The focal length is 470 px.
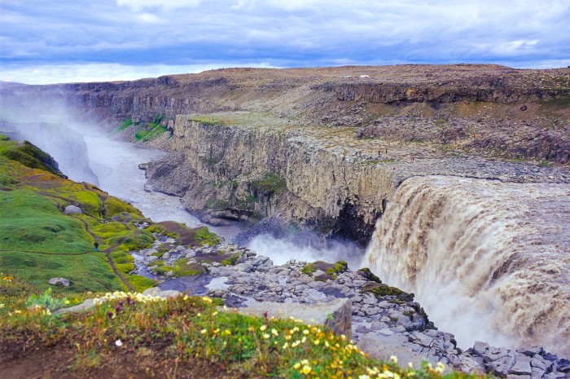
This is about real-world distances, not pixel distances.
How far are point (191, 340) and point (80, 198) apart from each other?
49.9 meters

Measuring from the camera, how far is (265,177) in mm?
62344

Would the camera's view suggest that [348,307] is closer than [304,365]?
No

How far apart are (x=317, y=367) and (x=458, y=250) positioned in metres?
20.6

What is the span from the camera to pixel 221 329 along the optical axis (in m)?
10.8

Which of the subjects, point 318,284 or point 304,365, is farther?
point 318,284

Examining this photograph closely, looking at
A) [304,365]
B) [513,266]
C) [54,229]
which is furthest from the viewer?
[54,229]

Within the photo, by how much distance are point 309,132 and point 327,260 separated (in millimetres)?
20959

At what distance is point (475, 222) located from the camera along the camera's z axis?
27.5 meters

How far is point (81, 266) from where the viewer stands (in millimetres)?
32969

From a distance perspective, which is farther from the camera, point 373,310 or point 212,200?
point 212,200

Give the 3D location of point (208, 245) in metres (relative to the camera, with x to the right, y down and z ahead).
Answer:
(-6.98, 5.15, 42.88)

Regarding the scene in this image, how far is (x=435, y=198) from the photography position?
3206 centimetres

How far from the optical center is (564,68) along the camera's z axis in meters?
61.2

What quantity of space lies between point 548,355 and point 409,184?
65.8 ft

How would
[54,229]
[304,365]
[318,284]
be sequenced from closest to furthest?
[304,365] < [318,284] < [54,229]

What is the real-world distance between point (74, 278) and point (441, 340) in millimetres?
22058

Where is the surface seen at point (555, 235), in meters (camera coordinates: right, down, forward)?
(14.03, 2.36, 24.23)

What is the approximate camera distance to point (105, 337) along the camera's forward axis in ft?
35.2

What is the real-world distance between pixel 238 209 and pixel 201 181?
48.6ft

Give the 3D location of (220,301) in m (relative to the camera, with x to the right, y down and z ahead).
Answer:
(-2.21, 3.83, 15.93)

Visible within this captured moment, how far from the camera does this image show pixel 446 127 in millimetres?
49750

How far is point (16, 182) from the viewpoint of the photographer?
57094 mm
